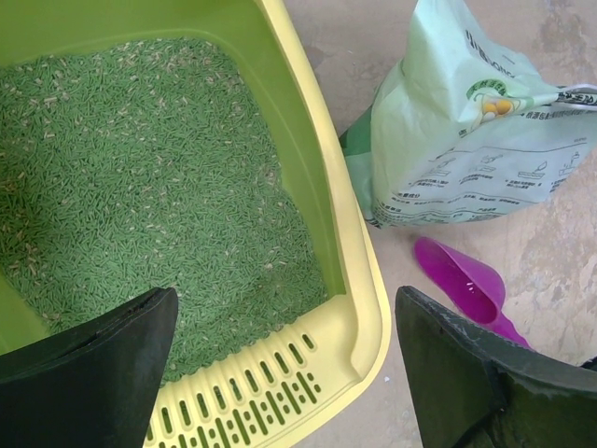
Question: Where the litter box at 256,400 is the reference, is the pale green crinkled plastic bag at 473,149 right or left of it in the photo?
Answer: right

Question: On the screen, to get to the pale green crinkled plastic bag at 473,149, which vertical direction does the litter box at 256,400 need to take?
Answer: up

